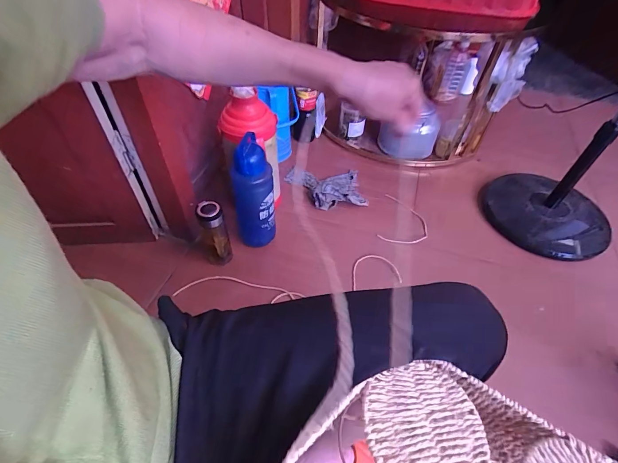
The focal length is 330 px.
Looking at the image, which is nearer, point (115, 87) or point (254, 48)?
point (254, 48)

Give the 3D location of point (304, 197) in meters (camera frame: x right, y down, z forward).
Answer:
(-0.015, -0.107, 1.057)

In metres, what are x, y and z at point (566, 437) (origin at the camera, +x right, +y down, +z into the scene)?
(0.246, 0.197, 0.320)

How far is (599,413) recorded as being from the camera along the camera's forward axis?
2.236ft

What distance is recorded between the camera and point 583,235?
105.8cm

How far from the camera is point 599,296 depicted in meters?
0.838

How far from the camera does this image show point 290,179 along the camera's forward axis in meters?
1.141

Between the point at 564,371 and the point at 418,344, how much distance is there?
2.158 ft

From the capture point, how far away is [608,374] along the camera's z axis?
28.83 inches

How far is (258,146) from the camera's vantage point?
78.1 cm

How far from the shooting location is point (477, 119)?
107.9 centimetres

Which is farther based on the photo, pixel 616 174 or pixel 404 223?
pixel 616 174

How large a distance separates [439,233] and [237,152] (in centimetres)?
63.4

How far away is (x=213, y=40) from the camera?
319 mm

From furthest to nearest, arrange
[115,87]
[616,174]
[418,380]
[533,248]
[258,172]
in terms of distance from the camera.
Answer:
[616,174], [533,248], [258,172], [115,87], [418,380]

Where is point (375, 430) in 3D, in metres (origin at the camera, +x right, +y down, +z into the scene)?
(0.059, 0.175, 0.293)

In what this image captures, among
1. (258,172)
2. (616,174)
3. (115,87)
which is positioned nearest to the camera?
(115,87)

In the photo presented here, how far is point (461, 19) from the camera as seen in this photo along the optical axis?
36.31 inches

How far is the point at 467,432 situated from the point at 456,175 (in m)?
1.034

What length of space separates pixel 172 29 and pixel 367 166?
0.971 meters

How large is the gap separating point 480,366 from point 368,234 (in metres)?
0.649

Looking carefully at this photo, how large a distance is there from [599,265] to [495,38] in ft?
2.138

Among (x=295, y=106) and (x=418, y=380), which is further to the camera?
(x=295, y=106)
